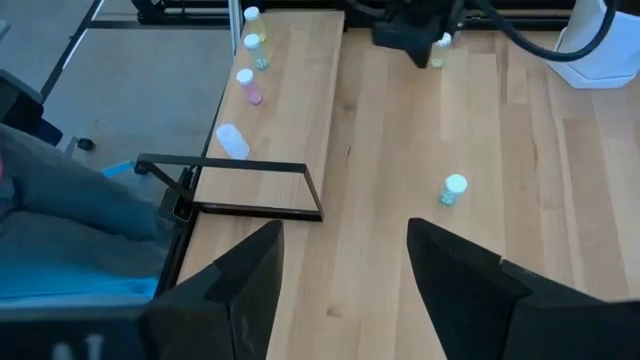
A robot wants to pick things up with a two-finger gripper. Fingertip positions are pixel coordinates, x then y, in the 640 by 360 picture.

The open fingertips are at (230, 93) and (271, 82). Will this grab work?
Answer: Yes

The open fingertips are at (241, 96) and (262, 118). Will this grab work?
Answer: No

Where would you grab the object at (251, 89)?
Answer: [[238, 94], [263, 82]]

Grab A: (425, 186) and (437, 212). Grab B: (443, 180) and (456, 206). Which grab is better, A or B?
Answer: B

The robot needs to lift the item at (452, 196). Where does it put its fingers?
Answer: [[435, 183], [466, 200]]

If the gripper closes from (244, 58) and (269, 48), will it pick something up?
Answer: Yes

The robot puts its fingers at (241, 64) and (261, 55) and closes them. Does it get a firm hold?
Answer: No

